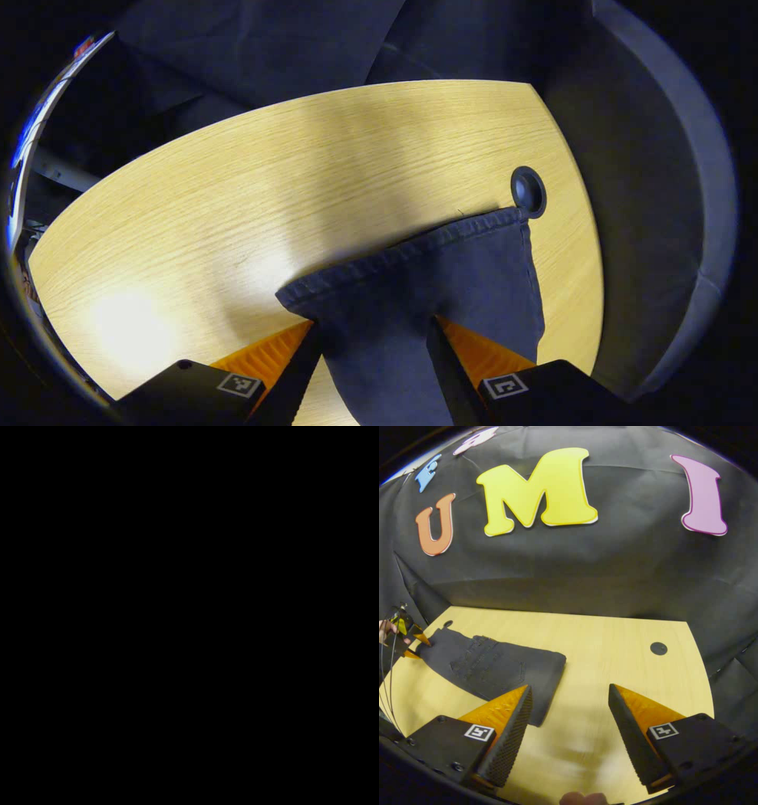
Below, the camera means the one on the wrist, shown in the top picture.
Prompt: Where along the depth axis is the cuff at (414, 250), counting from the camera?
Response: ~0.171 m

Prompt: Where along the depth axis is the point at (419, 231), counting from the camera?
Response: ~0.188 m

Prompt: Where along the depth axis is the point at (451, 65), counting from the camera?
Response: ~0.360 m

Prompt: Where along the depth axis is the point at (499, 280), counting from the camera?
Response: ~0.190 m

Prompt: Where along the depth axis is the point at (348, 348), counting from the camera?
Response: ~0.144 m

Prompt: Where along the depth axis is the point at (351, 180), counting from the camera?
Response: ~0.180 m

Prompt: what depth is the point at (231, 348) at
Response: ~0.129 m

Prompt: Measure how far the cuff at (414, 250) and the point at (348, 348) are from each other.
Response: ~0.093 m

